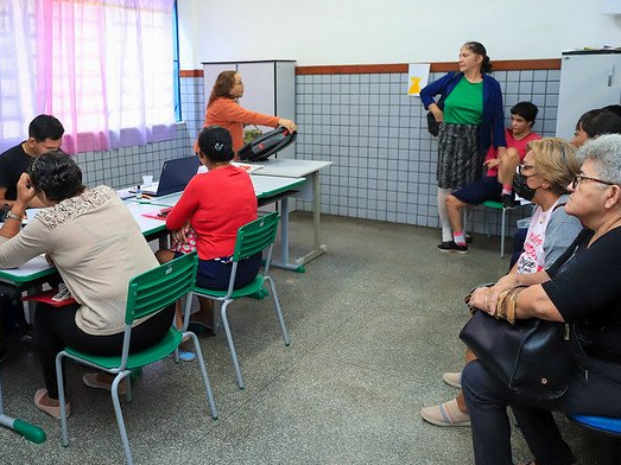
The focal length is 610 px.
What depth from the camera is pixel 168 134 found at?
645 cm

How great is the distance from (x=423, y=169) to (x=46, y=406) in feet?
13.3

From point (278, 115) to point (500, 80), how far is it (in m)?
2.02

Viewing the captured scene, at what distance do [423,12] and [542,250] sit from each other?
359cm

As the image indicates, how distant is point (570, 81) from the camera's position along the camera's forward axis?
14.6ft

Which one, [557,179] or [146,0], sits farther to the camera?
[146,0]

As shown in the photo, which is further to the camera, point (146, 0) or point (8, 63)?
point (146, 0)

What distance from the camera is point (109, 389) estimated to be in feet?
9.17

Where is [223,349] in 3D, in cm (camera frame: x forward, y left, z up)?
(331, 47, -63)

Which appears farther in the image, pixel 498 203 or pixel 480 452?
pixel 498 203

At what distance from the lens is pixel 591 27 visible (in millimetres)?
4781

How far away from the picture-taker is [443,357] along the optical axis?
10.7 feet

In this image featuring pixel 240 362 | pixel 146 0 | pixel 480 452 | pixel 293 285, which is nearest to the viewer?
pixel 480 452

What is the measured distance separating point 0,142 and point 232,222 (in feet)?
9.26

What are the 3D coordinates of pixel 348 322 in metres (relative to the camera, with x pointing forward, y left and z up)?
(3.68, -0.22, -0.53)

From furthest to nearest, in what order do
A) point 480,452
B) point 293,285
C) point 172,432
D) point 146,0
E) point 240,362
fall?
point 146,0 → point 293,285 → point 240,362 → point 172,432 → point 480,452

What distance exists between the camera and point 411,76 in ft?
18.2

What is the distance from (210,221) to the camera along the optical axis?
9.71ft

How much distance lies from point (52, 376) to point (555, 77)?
14.1 feet

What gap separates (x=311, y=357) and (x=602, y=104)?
9.06 feet

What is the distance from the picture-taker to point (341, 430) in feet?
8.44

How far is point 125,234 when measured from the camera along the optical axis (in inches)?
90.9

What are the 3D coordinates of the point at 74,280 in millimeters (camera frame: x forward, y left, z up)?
(2263, 895, -183)
